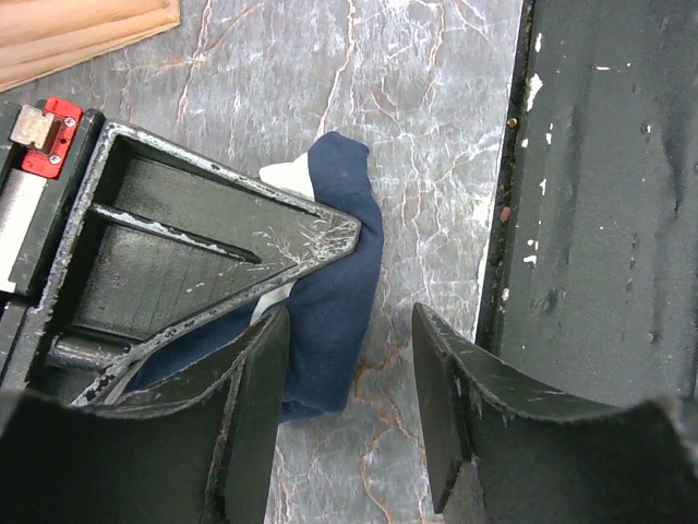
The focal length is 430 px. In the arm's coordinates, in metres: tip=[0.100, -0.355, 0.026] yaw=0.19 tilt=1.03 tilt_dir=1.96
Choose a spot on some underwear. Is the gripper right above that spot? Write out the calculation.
Underwear: at (340, 274)
Where the gripper would land: (352, 317)
Gap right in the picture: about -0.002 m
Gap up in the picture: about 0.015 m
Picture right, in the arm's axes = (cos(yaw), sin(yaw)) = (cos(0.19), sin(0.19)) = (0.982, 0.189)
Picture up, in the arm's axes = (-sin(yaw), cos(yaw)) = (-0.189, 0.982)
Move = gap right * picture right + gap up * picture up = -0.002 * (0.982, 0.189) + 0.015 * (-0.189, 0.982) = (-0.005, 0.014) m
Target = tip + move = (0.100, -0.355) + (-0.005, 0.014) = (0.095, -0.341) m
Distance to move = sqrt((-0.005)^2 + 0.014^2) = 0.015 m
Lined up (within 0.02 m)? 0.015 < 0.02, so yes
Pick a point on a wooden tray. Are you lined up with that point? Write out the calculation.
Wooden tray: at (76, 26)
Where the gripper would land: (352, 317)
Gap right in the picture: about -0.124 m
Gap up in the picture: about 0.129 m
Picture right, in the arm's axes = (cos(yaw), sin(yaw)) = (cos(0.19), sin(0.19)) = (0.982, 0.189)
Picture up, in the arm's axes = (-sin(yaw), cos(yaw)) = (-0.189, 0.982)
Move = gap right * picture right + gap up * picture up = -0.124 * (0.982, 0.189) + 0.129 * (-0.189, 0.982) = (-0.146, 0.103) m
Target = tip + move = (0.100, -0.355) + (-0.146, 0.103) = (-0.046, -0.252) m
Distance to move = sqrt((-0.146)^2 + 0.103^2) = 0.179 m
Lined up (within 0.02 m)? 0.179 >= 0.02, so no
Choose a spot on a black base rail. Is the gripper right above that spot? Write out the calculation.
Black base rail: at (611, 218)
Where the gripper would land: (352, 317)
Gap right in the picture: about 0.087 m
Gap up in the picture: about 0.032 m
Picture right, in the arm's axes = (cos(yaw), sin(yaw)) = (cos(0.19), sin(0.19)) = (0.982, 0.189)
Picture up, in the arm's axes = (-sin(yaw), cos(yaw)) = (-0.189, 0.982)
Move = gap right * picture right + gap up * picture up = 0.087 * (0.982, 0.189) + 0.032 * (-0.189, 0.982) = (0.079, 0.048) m
Target = tip + move = (0.100, -0.355) + (0.079, 0.048) = (0.179, -0.307) m
Distance to move = sqrt(0.079^2 + 0.048^2) = 0.092 m
Lined up (within 0.02 m)? 0.092 >= 0.02, so no
